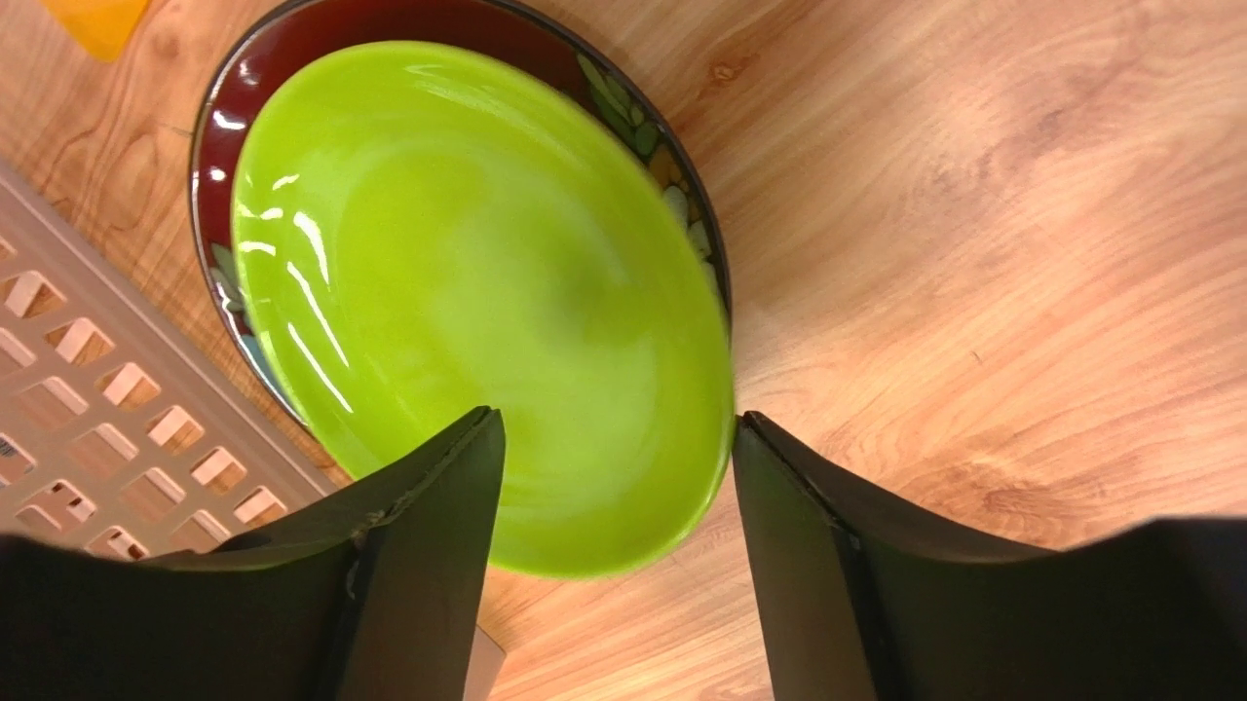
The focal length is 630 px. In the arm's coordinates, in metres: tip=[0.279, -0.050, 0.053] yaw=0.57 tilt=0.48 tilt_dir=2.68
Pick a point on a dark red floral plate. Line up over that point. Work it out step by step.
Dark red floral plate: pixel (309, 27)
Spot straight below the gripper: (630, 386)
Gap right in the image ≈ -0.073 m
Gap up in the image ≈ 0.085 m
Image right, in the arm's axes = (cos(yaw), sin(yaw)) = (cos(0.57), sin(0.57)) = (0.842, 0.540)
Image up, in the arm's axes = (-sin(yaw), cos(yaw)) = (-0.540, 0.842)
Move = gap right × image right + gap up × image up = -0.073 × (0.842, 0.540) + 0.085 × (-0.540, 0.842) = (-0.107, 0.032) m
New position = tip + move = (0.279, -0.050) + (-0.107, 0.032) = (0.172, -0.018) m
Distance to move = √((-0.107)² + 0.032²) = 0.112 m
Lined up already (within 0.02 m)? 0.112 ≥ 0.02, so no
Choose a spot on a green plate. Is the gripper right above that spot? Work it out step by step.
Green plate: pixel (470, 271)
Spot straight below the gripper: (630, 386)
Gap right in the image ≈ -0.047 m
Gap up in the image ≈ 0.025 m
Image right, in the arm's axes = (cos(yaw), sin(yaw)) = (cos(0.57), sin(0.57)) = (0.842, 0.540)
Image up, in the arm's axes = (-sin(yaw), cos(yaw)) = (-0.540, 0.842)
Move = gap right × image right + gap up × image up = -0.047 × (0.842, 0.540) + 0.025 × (-0.540, 0.842) = (-0.053, -0.004) m
New position = tip + move = (0.279, -0.050) + (-0.053, -0.004) = (0.226, -0.054) m
Distance to move = √((-0.053)² + (-0.004)²) = 0.053 m
Lined up (within 0.02 m)? 0.053 ≥ 0.02, so no
